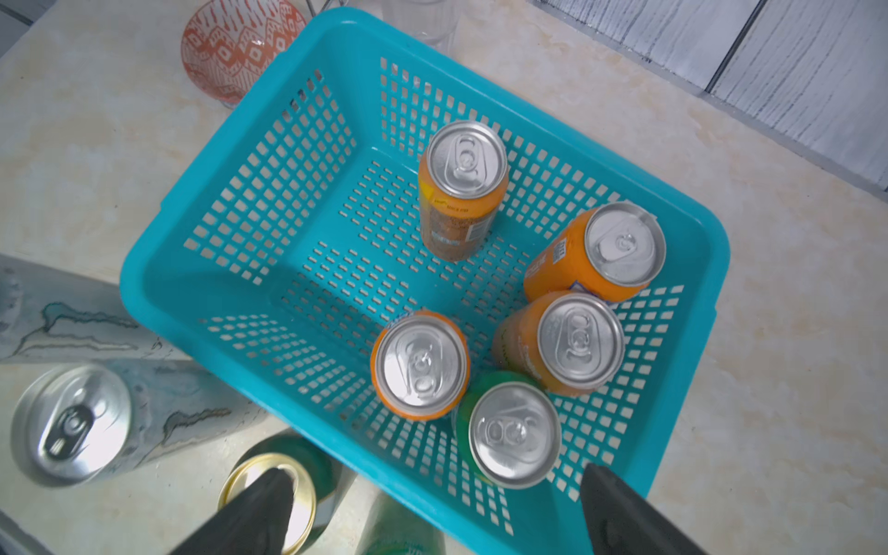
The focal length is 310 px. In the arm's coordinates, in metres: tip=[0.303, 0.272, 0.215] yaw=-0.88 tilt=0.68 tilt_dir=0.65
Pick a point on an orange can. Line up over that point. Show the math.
Orange can: at (421, 351)
Going straight down, the gripper lands at: (434, 420)
Offset right in the picture: about -0.009 m
Offset up in the picture: about 0.037 m
Picture right, in the arm's axes = (cos(yaw), sin(yaw)) = (cos(-0.88), sin(-0.88)) = (0.637, -0.771)
Picture up, in the arm's axes = (-sin(yaw), cos(yaw)) = (0.771, 0.637)
Move = offset right * picture right + offset up * picture up = -0.009 * (0.637, -0.771) + 0.037 * (0.771, 0.637) = (0.023, 0.031) m
Target = tip + move = (0.303, 0.272) + (0.023, 0.031) = (0.326, 0.303) m
Distance to move = sqrt(0.023^2 + 0.031^2) = 0.039 m
Lined up before the move (within 0.02 m)? 0.039 >= 0.02, so no
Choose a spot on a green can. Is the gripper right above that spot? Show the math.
Green can: at (507, 424)
Going straight down, the gripper lands at: (434, 420)
Offset right in the picture: about 0.043 m
Offset up in the picture: about -0.002 m
Picture right, in the arm's axes = (cos(yaw), sin(yaw)) = (cos(-0.88), sin(-0.88)) = (0.637, -0.771)
Picture up, in the arm's axes = (-sin(yaw), cos(yaw)) = (0.771, 0.637)
Move = offset right * picture right + offset up * picture up = 0.043 * (0.637, -0.771) + (-0.002) * (0.771, 0.637) = (0.026, -0.034) m
Target = tip + move = (0.303, 0.272) + (0.026, -0.034) = (0.329, 0.238) m
Distance to move = sqrt(0.026^2 + (-0.034)^2) = 0.043 m
Lined up (within 0.02 m)? 0.043 >= 0.02, so no
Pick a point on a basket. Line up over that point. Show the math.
Basket: at (279, 259)
Going straight down, the gripper lands at: (434, 420)
Offset right in the picture: about -0.145 m
Offset up in the picture: about 0.120 m
Picture right, in the arm's axes = (cos(yaw), sin(yaw)) = (cos(-0.88), sin(-0.88)) = (0.637, -0.771)
Picture up, in the arm's axes = (-sin(yaw), cos(yaw)) = (0.771, 0.637)
Move = offset right * picture right + offset up * picture up = -0.145 * (0.637, -0.771) + 0.120 * (0.771, 0.637) = (0.000, 0.188) m
Target = tip + move = (0.303, 0.272) + (0.000, 0.188) = (0.303, 0.460) m
Distance to move = sqrt(0.000^2 + 0.188^2) = 0.188 m
Lined up before the move (within 0.02 m)? 0.188 >= 0.02, so no
